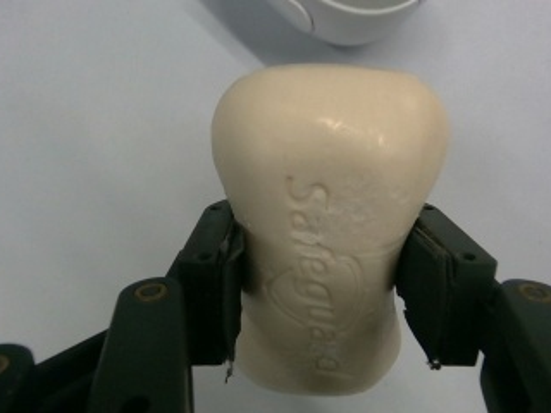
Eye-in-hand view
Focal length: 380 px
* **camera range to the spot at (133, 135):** 19.5 cm
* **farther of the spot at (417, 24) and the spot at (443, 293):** the spot at (417, 24)
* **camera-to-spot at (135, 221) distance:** 18.8 cm
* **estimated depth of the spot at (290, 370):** 9.2 cm
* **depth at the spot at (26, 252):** 18.8 cm
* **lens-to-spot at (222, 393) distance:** 17.7 cm
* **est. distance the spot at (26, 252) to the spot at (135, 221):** 5.6 cm
